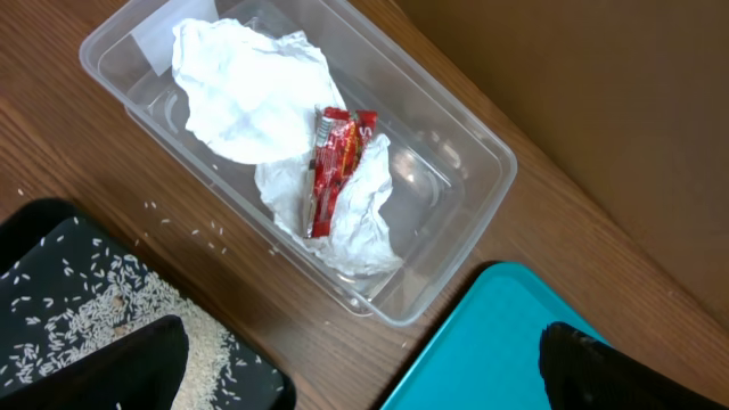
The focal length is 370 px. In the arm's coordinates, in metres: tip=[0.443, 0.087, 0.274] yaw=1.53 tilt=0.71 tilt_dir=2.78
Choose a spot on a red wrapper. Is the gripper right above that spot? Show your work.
Red wrapper: pixel (345, 129)
Where the gripper would land: (290, 297)
Gap right in the picture ≈ 0.042 m
Gap up in the picture ≈ 0.162 m
Picture right, in the arm's axes = (cos(yaw), sin(yaw)) = (cos(1.53), sin(1.53)) = (0.041, 0.999)
Picture up, in the arm's axes = (-sin(yaw), cos(yaw)) = (-0.999, 0.041)
Move = gap right × picture right + gap up × picture up = 0.042 × (0.041, 0.999) + 0.162 × (-0.999, 0.041) = (-0.160, 0.049) m
New position = tip + move = (0.443, 0.087) + (-0.160, 0.049) = (0.283, 0.136) m
Distance to move = √((-0.160)² + 0.049²) = 0.167 m
Lined up (within 0.02 m)? 0.167 ≥ 0.02, so no
